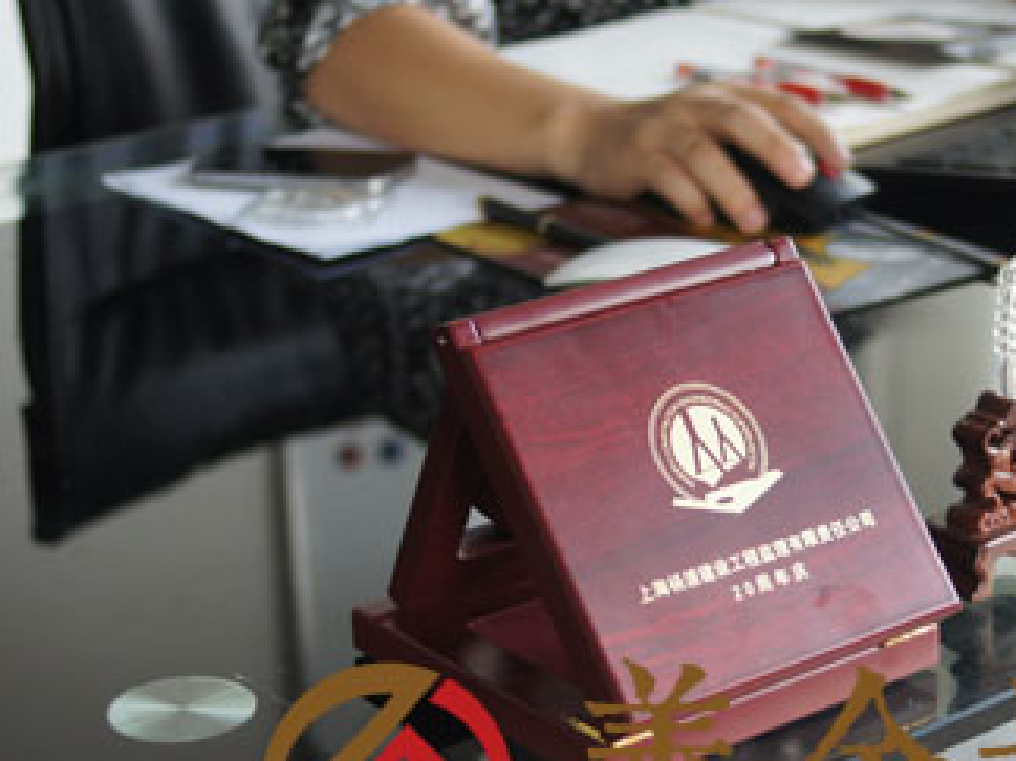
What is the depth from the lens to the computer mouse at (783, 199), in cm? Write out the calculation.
Opposite edges: (731, 161), (875, 188)
Real size across the line of sight ≈ 8.4 cm
Size in pixels = √((875 - 731)² + (188 - 161)²) = 147 px
Focal length ≈ 2510 px
Distance from the camera = focal length × real size / size in pixels = 2510 × 8.4 / 147 = 143.4 cm
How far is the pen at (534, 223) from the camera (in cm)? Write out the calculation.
Opposite edges: (479, 202), (600, 244)
Real size across the line of sight ≈ 7.1 cm
Size in pixels = √((600 - 479)² + (244 - 202)²) = 128 px
Distance from the camera = focal length × real size / size in pixels = 2510 × 7.1 / 128 = 139.2 cm
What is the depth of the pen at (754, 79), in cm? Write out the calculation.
Opposite edges: (675, 67), (834, 94)
Real size across the line of sight ≈ 10.7 cm
Size in pixels = √((834 - 675)² + (94 - 67)²) = 161 px
Distance from the camera = focal length × real size / size in pixels = 2510 × 10.7 / 161 = 166.8 cm
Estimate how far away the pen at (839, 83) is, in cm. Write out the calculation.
Opposite edges: (753, 66), (908, 98)
Real size across the line of sight ≈ 10.6 cm
Size in pixels = √((908 - 753)² + (98 - 66)²) = 158 px
Distance from the camera = focal length × real size / size in pixels = 2510 × 10.6 / 158 = 168.4 cm
